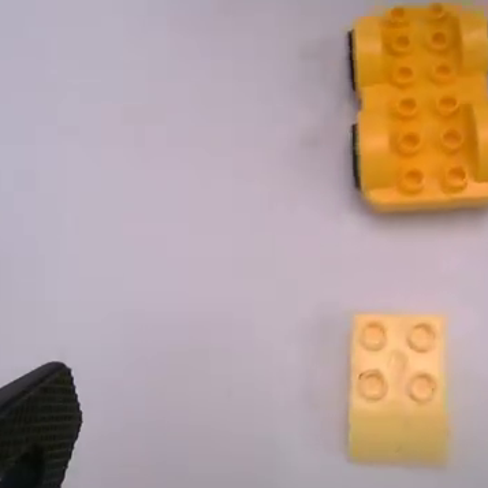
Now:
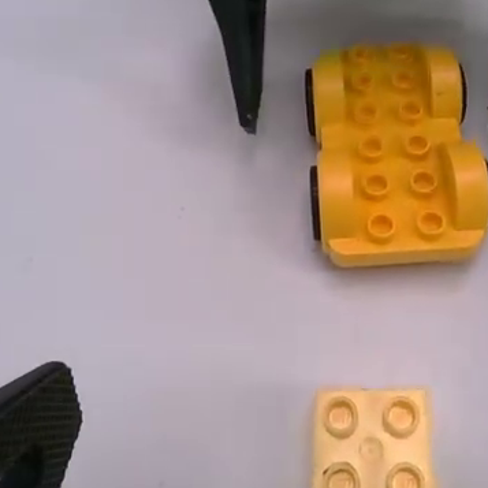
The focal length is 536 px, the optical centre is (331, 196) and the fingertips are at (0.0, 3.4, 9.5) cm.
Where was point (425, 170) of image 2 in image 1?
[454, 127]
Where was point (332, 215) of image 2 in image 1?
[371, 169]
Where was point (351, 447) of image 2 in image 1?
[382, 358]
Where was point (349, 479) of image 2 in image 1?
[378, 382]
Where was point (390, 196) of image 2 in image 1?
[421, 151]
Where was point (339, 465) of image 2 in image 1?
[371, 371]
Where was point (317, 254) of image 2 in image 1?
[356, 200]
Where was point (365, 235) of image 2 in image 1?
[399, 187]
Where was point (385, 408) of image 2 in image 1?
[409, 329]
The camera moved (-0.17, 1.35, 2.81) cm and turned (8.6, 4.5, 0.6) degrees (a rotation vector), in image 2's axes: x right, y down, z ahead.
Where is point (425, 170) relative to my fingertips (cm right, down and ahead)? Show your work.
Match in image 1: (454, 127)
Lens distortion: small
Corrected for the turn = (454, 127) rotated by (-8.6, -4.5, -0.6) degrees = (409, 207)
Disparity in y = 207 - 170 = 37 px
Pixels from centre = 207 - 196 = 11 px
Depth = (focal length · move down - pixels from centre · move ahead) / disparity = (536 · 1.35 - 11 · 2.81) / 37 = (723.6 - 30.91) / 37 = 692.69 / 37 = 18.7 cm
Right of the camera = (x - centre x) · depth / focal length = (425 - 331) · 18.7 / 536 = 3.3 cm
Down from the camera = (y - centre y) · depth / focal length = (170 - 196) · 18.7 / 536 = -0.9 cm
Offset = (right, down, depth) - fingertips = (3.3, -0.9, 18.7) - (0.0, 3.4, 9.5) = (3.3, -4.3, 9.2) cm
Between the fingers? no
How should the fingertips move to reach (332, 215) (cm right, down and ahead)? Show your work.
Match in image 1: (371, 169)
Lens distortion: small
Corrected for the turn = (371, 169) rotated by (-8.6, -4.5, -0.6) degrees = (329, 249)
Disparity in y = 249 - 215 = 34 px
Pixels from centre = 249 - 196 = 53 px
Depth = (focal length · move down - pixels from centre · move ahead) / disparity = (536 · 1.35 - 53 · 2.81) / 34 = (723.6 - 148.93) / 34 = 574.67 / 34 = 16.9 cm
Right of the camera = (x - centre x) · depth / focal length = (332 - 331) · 16.9 / 536 = 0.0 cm
Down from the camera = (y - centre y) · depth / focal length = (215 - 196) · 16.9 / 536 = 0.6 cm
Offset = (right, down, depth) - fingertips = (0.0, 0.6, 16.9) - (0.0, 3.4, 9.5) = (0.0, -2.8, 7.4) cm
Between the fingers? no
